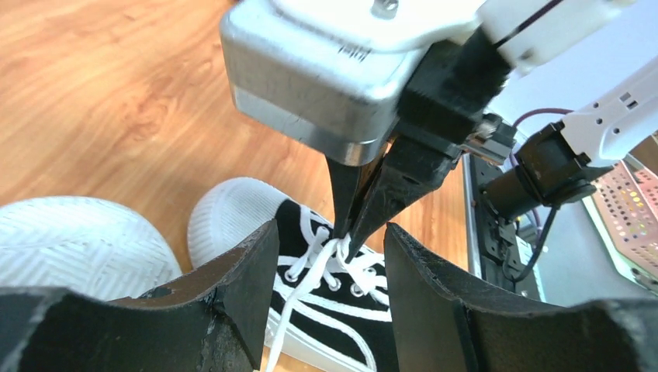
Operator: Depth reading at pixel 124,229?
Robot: approximately 0.190 meters
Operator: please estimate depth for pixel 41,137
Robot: approximately 0.225 meters
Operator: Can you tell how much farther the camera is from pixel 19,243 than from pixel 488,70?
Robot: approximately 0.077 meters
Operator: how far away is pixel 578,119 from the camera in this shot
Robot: approximately 0.368 meters
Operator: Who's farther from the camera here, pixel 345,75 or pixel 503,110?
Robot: pixel 503,110
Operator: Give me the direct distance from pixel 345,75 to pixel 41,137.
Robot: approximately 0.259 meters
